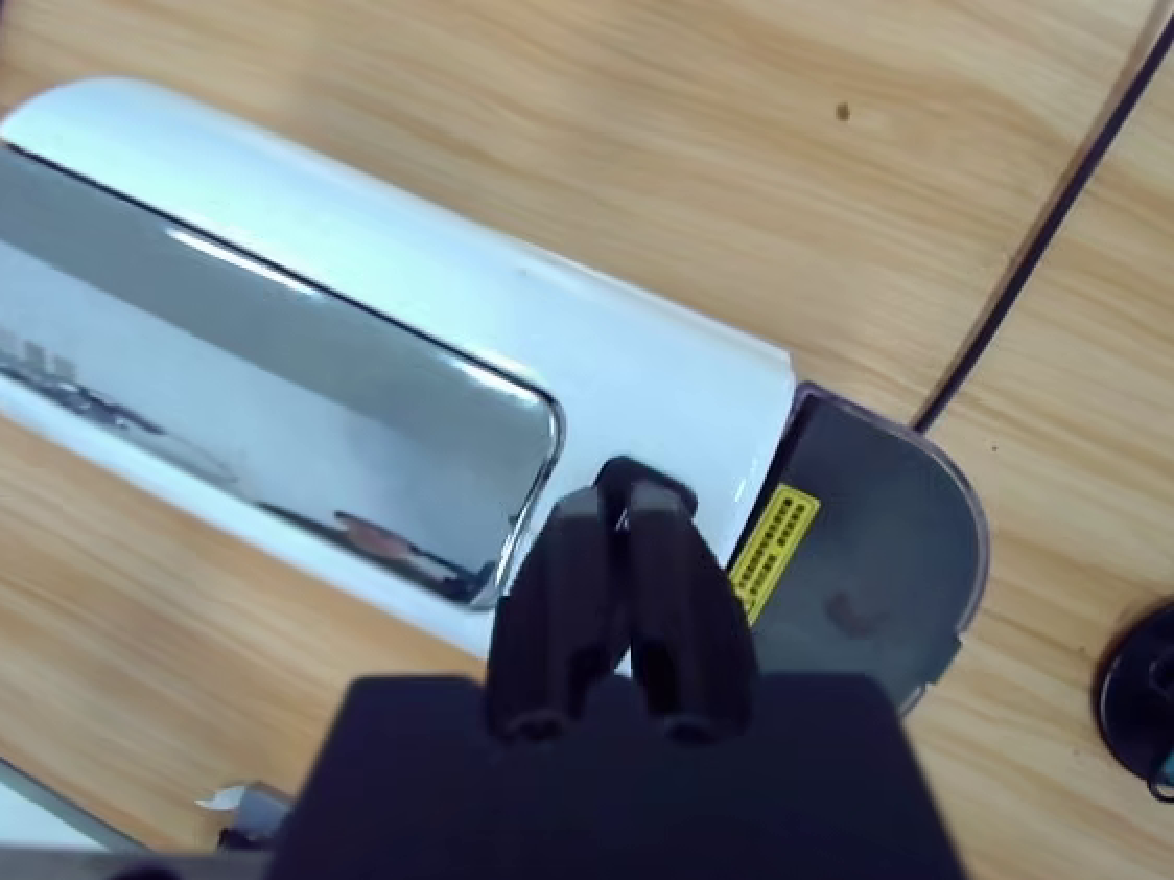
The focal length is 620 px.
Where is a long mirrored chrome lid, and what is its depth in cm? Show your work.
Pixel: (274, 387)
Edges: (169, 460), (266, 261)
Span in pixels = sqrt((266 - 169)^2 + (460 - 261)^2) = 221 px
Actual span ≈ 5.0 cm
Depth = focal length * actual span / span in pixels = 620 * 5.0 / 221 = 14.0 cm
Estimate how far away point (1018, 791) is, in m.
0.347
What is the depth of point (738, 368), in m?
0.133
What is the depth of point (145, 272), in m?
0.128
